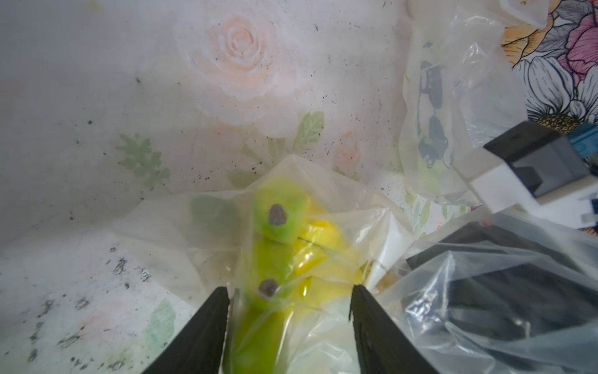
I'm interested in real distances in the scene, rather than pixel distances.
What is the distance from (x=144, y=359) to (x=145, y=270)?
0.058m

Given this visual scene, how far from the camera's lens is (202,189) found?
157 mm

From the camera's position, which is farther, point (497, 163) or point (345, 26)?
point (345, 26)

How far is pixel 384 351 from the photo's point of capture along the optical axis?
0.066 meters

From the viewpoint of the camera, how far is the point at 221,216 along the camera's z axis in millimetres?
166

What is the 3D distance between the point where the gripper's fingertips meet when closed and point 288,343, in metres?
0.020

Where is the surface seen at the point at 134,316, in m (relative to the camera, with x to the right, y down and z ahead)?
(-0.104, 0.083, 0.138)

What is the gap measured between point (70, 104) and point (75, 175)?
37mm

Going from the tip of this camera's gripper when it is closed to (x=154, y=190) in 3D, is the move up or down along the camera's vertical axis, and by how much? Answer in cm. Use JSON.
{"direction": "up", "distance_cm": 4.5}

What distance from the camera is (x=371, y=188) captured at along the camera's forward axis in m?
0.277

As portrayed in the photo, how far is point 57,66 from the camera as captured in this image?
4.35 inches

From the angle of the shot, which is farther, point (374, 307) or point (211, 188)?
point (211, 188)

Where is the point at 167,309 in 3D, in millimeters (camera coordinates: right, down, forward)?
(-89, 86, 149)

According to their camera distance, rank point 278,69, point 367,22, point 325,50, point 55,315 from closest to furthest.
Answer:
point 55,315 → point 278,69 → point 325,50 → point 367,22

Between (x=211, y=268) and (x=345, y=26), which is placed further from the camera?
(x=345, y=26)

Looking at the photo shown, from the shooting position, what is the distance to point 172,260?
0.148 m

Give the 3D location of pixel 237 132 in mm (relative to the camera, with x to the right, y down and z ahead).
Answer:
(-44, -37, 169)

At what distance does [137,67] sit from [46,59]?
39 millimetres

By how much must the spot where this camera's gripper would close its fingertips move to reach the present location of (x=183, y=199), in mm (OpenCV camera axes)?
(-78, -38, 54)

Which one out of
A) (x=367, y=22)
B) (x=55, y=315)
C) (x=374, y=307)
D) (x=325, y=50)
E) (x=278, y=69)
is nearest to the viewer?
(x=374, y=307)

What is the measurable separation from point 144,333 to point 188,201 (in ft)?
0.286

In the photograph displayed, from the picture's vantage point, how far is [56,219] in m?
0.114

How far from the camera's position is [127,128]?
12.9cm

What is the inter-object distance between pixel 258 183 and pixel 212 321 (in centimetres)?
11.4

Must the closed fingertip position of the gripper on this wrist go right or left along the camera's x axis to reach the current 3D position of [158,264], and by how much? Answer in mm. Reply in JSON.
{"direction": "left", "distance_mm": 92}

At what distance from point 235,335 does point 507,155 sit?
0.175 metres

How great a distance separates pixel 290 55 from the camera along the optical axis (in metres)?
0.193
